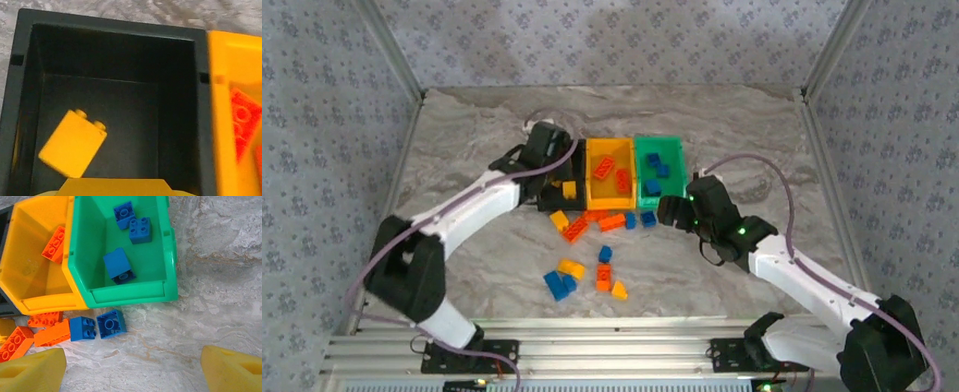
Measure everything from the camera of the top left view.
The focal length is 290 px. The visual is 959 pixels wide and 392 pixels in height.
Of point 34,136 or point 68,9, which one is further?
point 68,9

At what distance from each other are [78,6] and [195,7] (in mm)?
116

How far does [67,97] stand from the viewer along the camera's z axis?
0.238 meters

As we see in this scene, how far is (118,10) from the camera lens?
0.276 m

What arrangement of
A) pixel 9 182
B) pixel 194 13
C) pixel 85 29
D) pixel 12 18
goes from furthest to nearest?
pixel 194 13, pixel 12 18, pixel 85 29, pixel 9 182

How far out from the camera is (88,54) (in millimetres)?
206

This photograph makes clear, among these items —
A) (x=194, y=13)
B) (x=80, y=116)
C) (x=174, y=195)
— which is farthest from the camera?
(x=194, y=13)

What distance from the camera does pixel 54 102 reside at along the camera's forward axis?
0.234 meters

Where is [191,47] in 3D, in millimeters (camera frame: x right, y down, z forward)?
(39, -33, 191)

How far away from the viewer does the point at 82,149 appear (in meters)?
0.196

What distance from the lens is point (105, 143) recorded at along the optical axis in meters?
0.233

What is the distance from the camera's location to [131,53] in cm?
20.4

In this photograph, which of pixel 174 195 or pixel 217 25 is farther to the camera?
pixel 217 25

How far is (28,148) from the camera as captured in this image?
0.627 ft

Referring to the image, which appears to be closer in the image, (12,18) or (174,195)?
(174,195)

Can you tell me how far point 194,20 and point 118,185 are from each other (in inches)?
9.63

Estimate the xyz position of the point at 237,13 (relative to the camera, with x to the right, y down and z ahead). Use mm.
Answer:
(107, -86, 303)

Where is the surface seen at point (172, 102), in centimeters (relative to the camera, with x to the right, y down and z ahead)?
(3.0, 0.3, 21.7)

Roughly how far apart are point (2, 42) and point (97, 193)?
0.710ft

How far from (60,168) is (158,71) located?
10.4 centimetres

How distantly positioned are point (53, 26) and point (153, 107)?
11.3cm

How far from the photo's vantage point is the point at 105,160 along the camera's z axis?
9.01 inches

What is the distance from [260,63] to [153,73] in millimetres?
78
